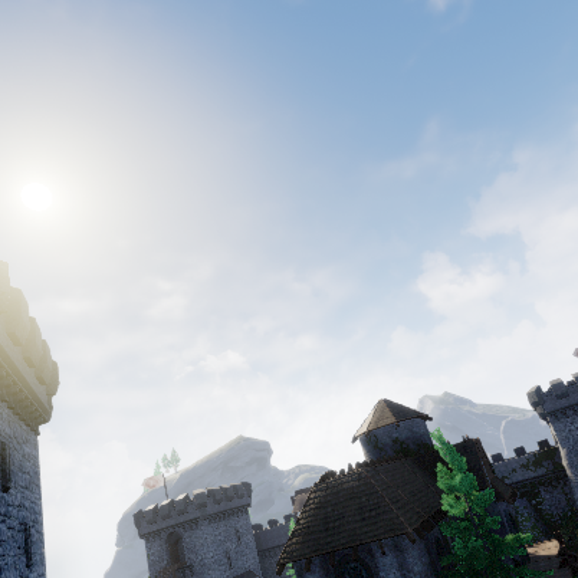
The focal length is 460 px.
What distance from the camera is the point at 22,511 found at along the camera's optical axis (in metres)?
17.8

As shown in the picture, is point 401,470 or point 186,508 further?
point 186,508

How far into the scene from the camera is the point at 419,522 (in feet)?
69.2

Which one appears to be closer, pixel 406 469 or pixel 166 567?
pixel 406 469

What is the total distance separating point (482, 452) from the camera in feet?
108

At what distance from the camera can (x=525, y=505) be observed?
165 feet

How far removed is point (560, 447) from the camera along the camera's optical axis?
161ft

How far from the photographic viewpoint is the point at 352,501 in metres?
22.3

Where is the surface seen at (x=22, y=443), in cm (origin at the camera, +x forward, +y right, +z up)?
(1940, -1091, -650)

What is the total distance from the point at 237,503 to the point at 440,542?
42.5 meters

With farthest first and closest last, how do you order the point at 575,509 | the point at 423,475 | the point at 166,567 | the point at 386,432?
the point at 166,567 → the point at 575,509 → the point at 386,432 → the point at 423,475

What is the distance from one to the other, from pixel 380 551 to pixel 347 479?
399 centimetres

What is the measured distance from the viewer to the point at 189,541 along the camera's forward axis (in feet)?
182

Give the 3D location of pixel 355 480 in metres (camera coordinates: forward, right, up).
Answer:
(23.10, 3.56, -10.09)

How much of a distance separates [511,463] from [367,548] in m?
40.4

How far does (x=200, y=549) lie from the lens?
54.4 metres

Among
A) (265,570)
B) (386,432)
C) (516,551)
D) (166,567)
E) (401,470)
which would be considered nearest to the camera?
(516,551)

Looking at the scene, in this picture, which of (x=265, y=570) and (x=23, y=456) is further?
(x=265, y=570)

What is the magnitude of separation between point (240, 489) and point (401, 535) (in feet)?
153

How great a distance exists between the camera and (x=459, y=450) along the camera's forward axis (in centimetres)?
3173

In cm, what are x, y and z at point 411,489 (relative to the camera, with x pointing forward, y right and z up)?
(2534, 718, -1167)

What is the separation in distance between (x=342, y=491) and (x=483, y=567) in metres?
7.51

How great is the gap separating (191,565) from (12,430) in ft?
149
